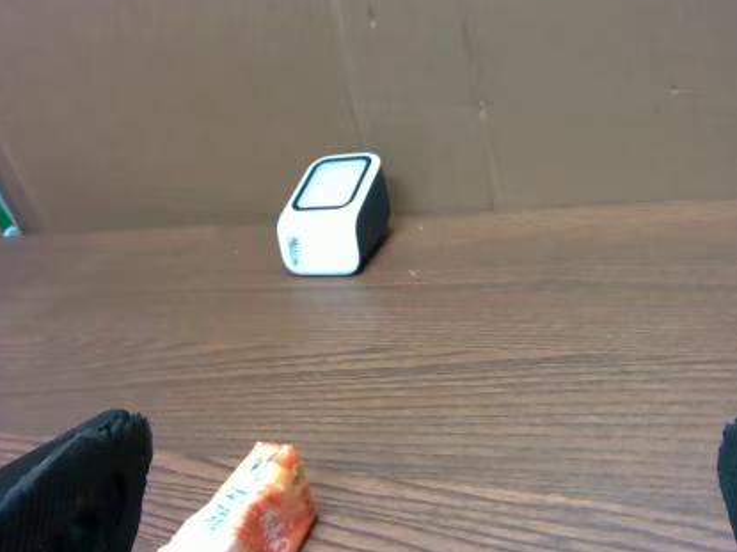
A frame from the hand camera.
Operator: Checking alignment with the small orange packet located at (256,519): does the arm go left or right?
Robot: left
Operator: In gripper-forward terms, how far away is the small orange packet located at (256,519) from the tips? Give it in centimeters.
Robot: about 11.5 centimeters
